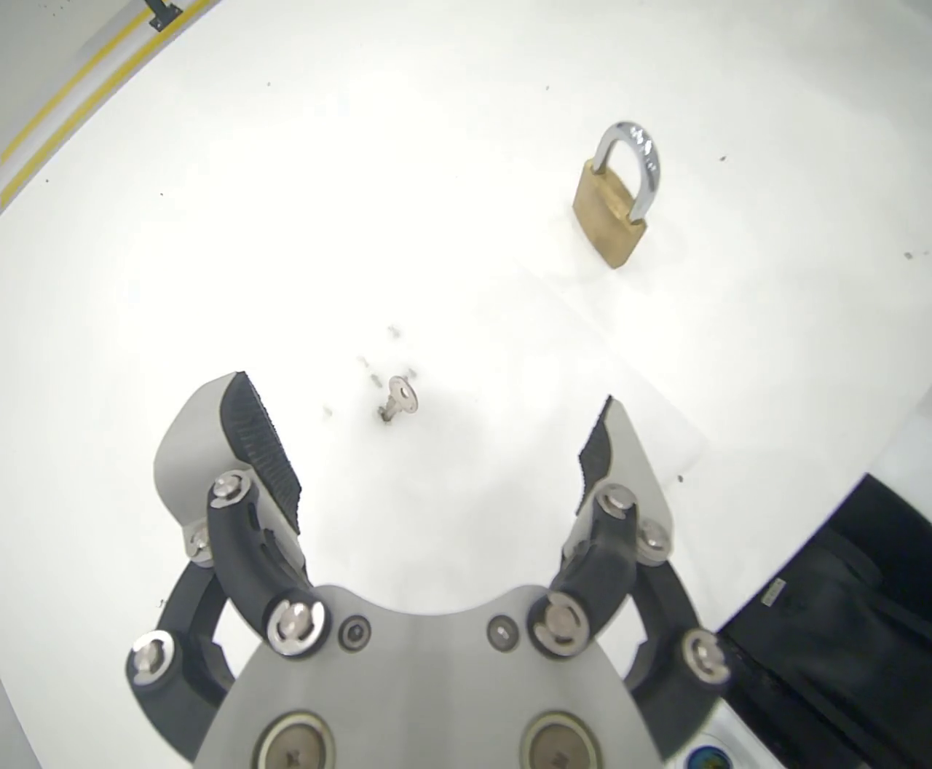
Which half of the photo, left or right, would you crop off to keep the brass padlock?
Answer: Left
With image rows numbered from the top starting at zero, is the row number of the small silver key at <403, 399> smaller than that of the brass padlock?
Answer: No
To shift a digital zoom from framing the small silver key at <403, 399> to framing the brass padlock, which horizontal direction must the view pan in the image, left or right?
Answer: Right
